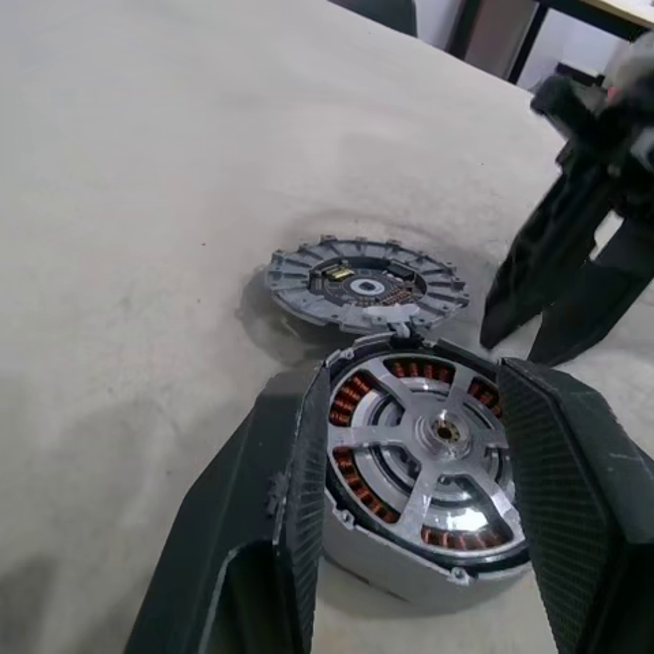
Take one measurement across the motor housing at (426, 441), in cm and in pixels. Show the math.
Physical size ≈ 8.8 cm
Edge pixels: (426, 341), (426, 600)
Size in pixels = 600 − 341 = 259 px
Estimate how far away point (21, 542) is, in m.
0.14
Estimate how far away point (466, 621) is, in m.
0.17
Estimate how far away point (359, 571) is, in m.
0.16
